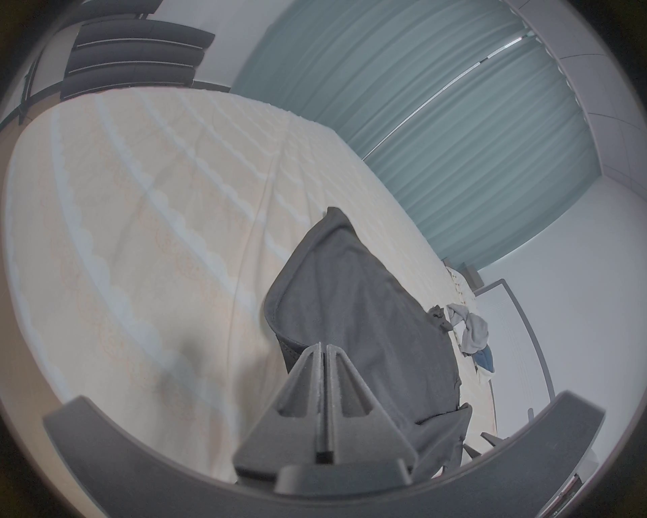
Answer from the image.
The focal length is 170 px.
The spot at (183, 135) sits 0.169 m from the camera.
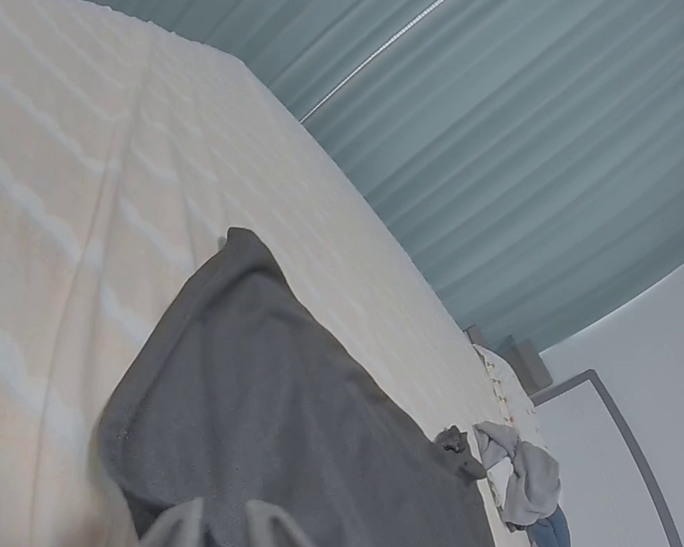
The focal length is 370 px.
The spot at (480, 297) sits 1.919 m from the camera.
